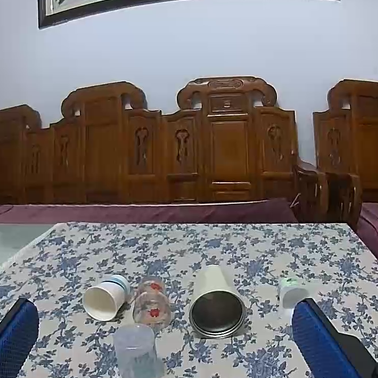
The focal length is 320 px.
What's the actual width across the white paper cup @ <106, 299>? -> 63 millimetres
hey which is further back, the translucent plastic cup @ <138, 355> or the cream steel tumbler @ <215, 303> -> The cream steel tumbler
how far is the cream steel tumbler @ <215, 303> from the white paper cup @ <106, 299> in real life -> 194 millimetres
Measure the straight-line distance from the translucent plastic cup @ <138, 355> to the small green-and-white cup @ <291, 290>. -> 292 millimetres
